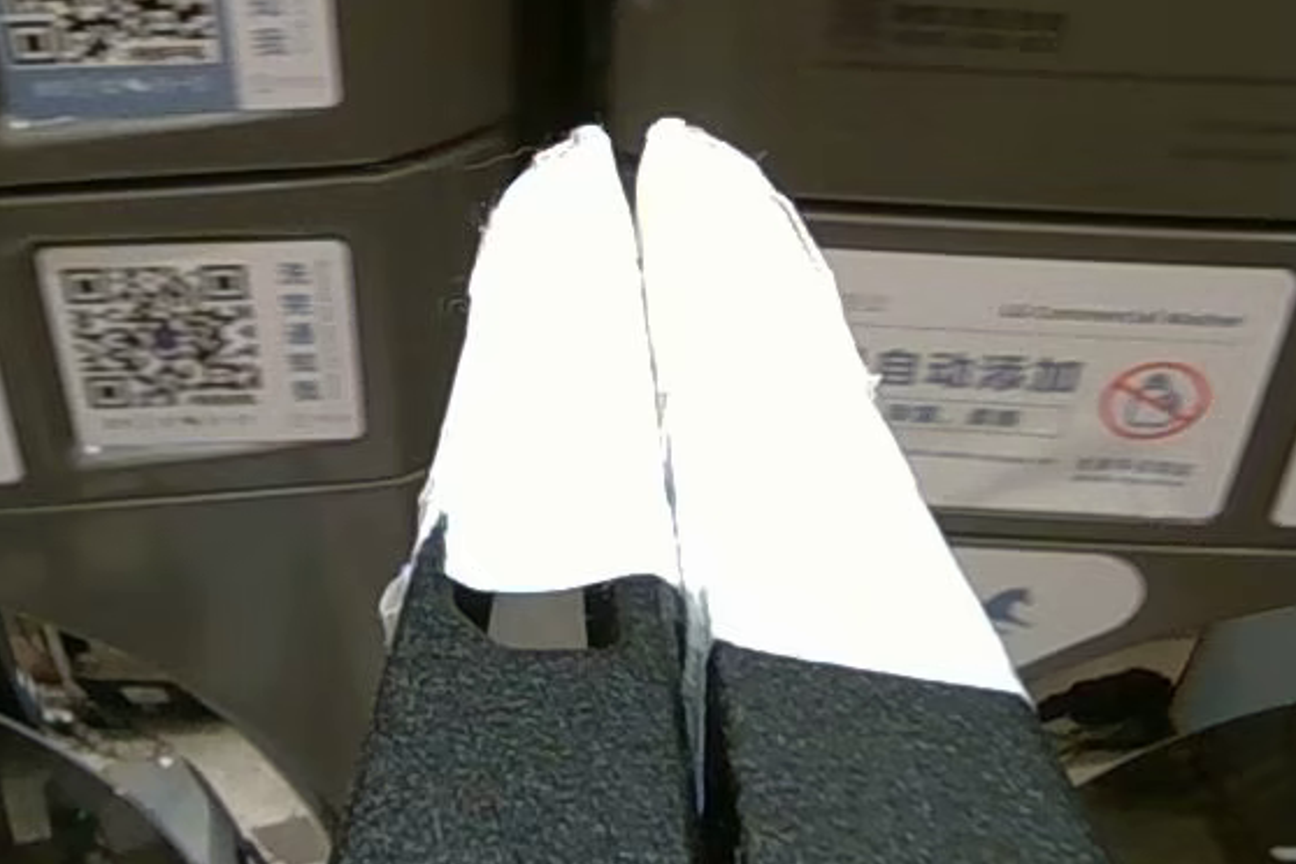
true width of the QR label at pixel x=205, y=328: 0.099 m
